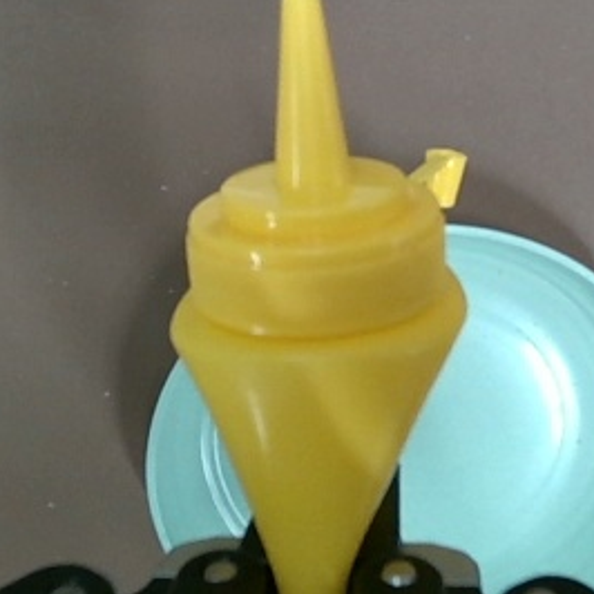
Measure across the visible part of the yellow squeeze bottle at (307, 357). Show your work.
Real size ≈ 3.8 cm
Opposite edges: (175, 319), (426, 392)
Size in the image = √((426 - 175)² + (392 - 319)²) = 261 px
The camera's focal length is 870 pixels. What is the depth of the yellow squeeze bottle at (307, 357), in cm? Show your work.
Depth = focal length × real size / size in the image = 870 × 3.8 / 261 = 12.7 cm
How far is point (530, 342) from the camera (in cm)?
32.6
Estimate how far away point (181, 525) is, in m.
0.321
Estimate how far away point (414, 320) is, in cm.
12.3
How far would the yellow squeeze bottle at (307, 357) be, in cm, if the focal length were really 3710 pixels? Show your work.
Depth = focal length × real size / size in the image = 3710 × 3.8 / 261 = 54.0 cm
